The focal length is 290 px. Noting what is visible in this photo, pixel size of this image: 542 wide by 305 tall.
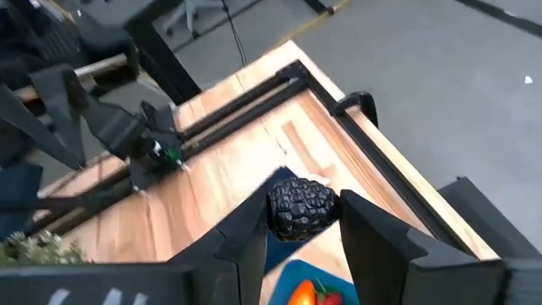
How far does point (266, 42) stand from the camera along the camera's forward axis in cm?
226.6

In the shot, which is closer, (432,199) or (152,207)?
(432,199)

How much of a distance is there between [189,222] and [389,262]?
1.692ft

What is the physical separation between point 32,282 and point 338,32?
2235 millimetres

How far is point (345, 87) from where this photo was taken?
1.73 m

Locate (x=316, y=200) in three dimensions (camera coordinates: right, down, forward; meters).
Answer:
(0.015, 0.016, 0.099)

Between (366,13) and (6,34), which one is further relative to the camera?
(366,13)

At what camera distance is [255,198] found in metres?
0.10

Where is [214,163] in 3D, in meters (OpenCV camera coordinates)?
(-0.114, 0.023, 0.598)

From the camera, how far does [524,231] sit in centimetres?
104.6

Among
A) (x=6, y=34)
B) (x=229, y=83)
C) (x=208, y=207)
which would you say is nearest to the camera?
(x=6, y=34)

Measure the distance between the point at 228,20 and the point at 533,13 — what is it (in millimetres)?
2213

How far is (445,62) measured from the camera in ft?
5.16

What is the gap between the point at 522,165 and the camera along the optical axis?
1.16m

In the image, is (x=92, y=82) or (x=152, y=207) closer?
(x=92, y=82)

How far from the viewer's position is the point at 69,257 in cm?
40.1

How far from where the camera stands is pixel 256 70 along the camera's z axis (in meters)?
0.71

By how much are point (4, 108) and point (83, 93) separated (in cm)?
5.1

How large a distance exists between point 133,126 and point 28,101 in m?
0.30

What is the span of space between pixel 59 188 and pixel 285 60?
636 millimetres

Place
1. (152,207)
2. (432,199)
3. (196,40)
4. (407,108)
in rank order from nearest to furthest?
(432,199) → (152,207) → (407,108) → (196,40)

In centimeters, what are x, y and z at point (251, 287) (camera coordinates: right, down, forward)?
(-0.5, 3.5, 7.6)

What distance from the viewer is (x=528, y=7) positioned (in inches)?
62.09
